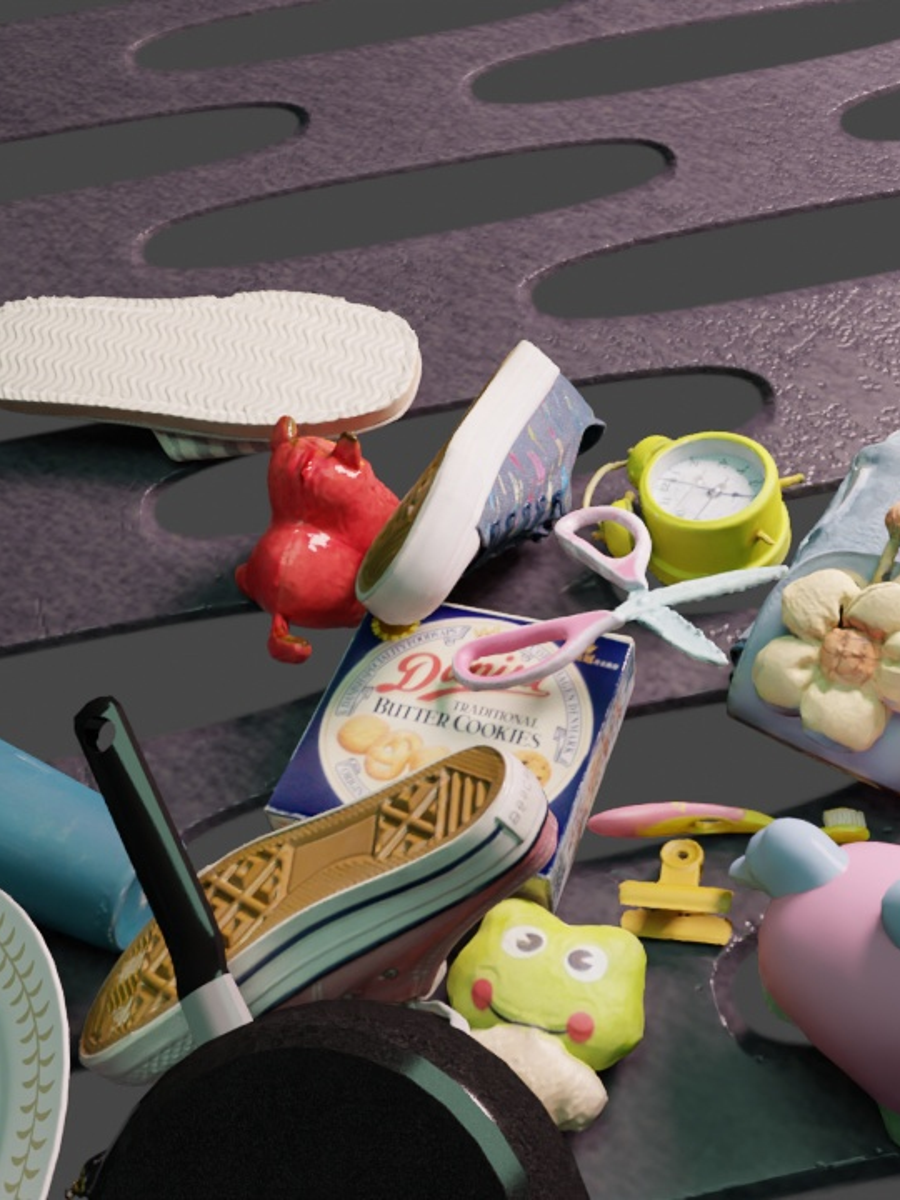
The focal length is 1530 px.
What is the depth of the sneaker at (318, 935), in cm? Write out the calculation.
Edge pixels: (80, 1034), (558, 827)
True size parallel to the image plane ≈ 22.7 cm
Size in pixels = √((558 - 80)² + (1034 - 827)²) = 521 px
Depth = focal length × true size / size in pixels = 1530 × 22.7 / 521 = 66.7 cm
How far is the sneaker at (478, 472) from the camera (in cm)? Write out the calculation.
Edge pixels: (569, 382), (381, 636)
True size parallel to the image plane ≈ 17.1 cm
Size in pixels = √((569 - 381)² + (636 - 382)²) = 316 px
Depth = focal length × true size / size in pixels = 1530 × 17.1 / 316 = 82.8 cm
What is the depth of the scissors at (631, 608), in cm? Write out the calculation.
Edge pixels: (452, 671), (785, 568)
True size parallel to the image plane ≈ 17.2 cm
Size in pixels = √((785 - 452)² + (671 - 568)²) = 349 px
Depth = focal length × true size / size in pixels = 1530 × 17.2 / 349 = 75.4 cm
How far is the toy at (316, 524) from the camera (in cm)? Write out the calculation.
Edge pixels: (344, 433), (283, 662)
True size parallel to the image plane ≈ 12.7 cm
Size in pixels = √((344 - 283)² + (662 - 433)²) = 237 px
Depth = focal length × true size / size in pixels = 1530 × 12.7 / 237 = 82.0 cm
